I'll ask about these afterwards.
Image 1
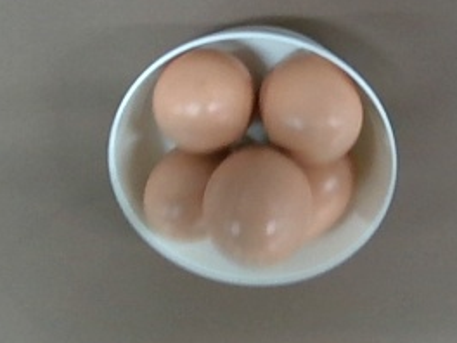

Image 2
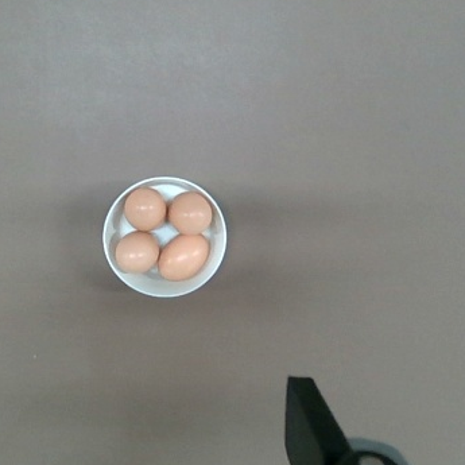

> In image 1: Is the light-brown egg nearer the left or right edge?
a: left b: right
b
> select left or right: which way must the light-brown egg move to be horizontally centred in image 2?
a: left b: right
b
